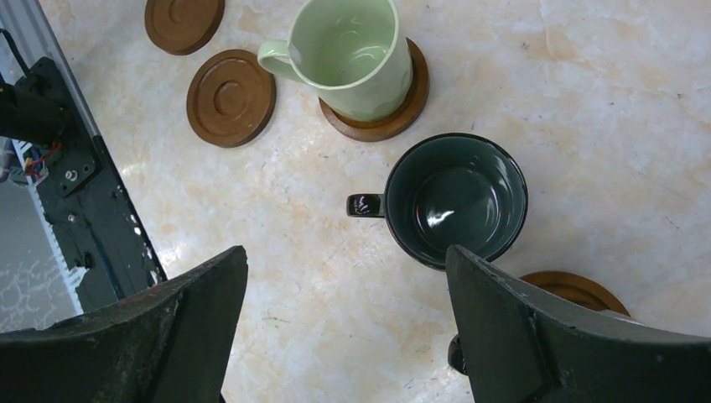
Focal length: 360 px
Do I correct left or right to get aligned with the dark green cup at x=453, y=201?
Right.

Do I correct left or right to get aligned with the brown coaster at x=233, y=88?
Left.

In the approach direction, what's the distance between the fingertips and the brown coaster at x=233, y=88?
10.9 inches.

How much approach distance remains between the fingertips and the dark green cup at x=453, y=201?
4.8 inches.

